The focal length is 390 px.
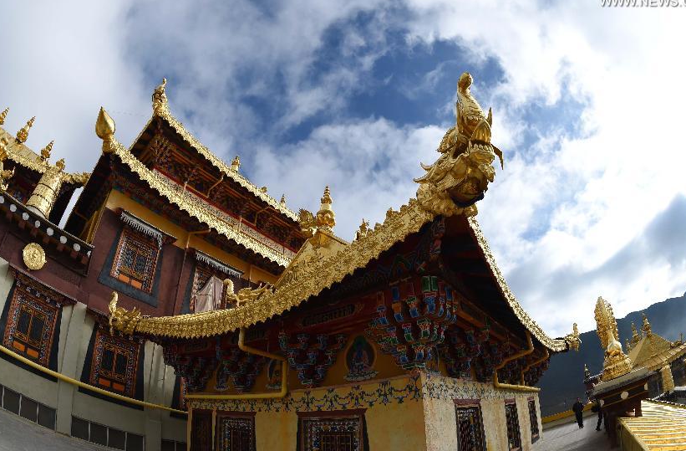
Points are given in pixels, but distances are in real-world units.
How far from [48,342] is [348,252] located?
10099 mm

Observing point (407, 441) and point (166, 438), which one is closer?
point (407, 441)

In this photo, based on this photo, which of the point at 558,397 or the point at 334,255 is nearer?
the point at 334,255

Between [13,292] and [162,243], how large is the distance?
4.41 metres

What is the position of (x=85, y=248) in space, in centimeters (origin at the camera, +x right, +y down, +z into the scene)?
(-775, 69, 1185)

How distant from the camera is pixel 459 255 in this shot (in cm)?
539

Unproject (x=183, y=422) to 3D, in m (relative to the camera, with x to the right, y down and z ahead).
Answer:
(-5.00, 6.21, 12.21)

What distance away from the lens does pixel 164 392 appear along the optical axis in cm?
1246

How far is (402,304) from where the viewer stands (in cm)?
508

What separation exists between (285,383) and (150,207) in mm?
9877

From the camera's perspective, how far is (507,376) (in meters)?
9.91

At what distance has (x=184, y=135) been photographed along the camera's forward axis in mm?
15689

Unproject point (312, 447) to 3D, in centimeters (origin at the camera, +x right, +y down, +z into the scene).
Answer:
(-48, 357, 619)

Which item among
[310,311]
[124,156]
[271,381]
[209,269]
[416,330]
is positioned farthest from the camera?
[209,269]

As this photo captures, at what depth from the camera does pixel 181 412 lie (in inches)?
478

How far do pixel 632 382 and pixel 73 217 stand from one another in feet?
61.0

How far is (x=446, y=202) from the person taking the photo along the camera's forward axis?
162 inches

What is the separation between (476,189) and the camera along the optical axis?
13.1 ft

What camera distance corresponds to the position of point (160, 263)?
45.2ft

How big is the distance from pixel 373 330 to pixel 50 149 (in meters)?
19.6

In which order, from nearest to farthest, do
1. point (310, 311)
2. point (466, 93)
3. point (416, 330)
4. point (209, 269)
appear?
point (466, 93) < point (416, 330) < point (310, 311) < point (209, 269)

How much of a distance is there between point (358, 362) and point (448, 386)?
141 centimetres

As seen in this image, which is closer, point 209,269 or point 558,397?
point 209,269
